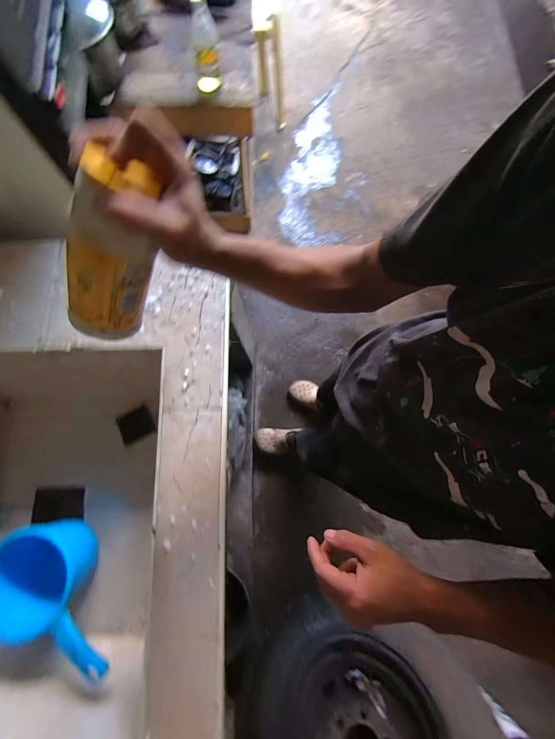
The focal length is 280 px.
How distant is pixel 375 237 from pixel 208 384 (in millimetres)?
1461

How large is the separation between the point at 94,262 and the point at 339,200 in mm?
1717

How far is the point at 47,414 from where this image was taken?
60.9 centimetres

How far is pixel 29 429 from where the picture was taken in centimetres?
61.1

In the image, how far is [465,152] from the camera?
1683mm

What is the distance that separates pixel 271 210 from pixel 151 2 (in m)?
0.846

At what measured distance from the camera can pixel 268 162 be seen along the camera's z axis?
158.6 centimetres

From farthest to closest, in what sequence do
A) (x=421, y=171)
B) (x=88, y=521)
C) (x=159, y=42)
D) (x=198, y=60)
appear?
(x=421, y=171) → (x=159, y=42) → (x=198, y=60) → (x=88, y=521)

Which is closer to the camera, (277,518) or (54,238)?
(54,238)

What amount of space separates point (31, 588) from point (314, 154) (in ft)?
7.079

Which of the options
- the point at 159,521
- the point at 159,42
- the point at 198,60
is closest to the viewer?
the point at 159,521

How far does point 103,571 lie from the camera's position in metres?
0.577

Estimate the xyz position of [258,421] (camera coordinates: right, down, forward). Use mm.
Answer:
(-89, 224, 1268)

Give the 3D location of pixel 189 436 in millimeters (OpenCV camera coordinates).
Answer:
(-136, 100, 430)

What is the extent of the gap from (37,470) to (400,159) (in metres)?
2.264

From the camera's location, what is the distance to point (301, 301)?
1.081ft

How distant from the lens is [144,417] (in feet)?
1.957

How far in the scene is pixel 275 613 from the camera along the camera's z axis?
103.8 centimetres

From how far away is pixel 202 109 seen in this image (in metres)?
0.775

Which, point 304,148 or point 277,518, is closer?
point 277,518

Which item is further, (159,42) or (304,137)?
(304,137)

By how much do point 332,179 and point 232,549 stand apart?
1974 mm

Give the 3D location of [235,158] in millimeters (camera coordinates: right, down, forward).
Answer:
(-213, -1068, 1309)
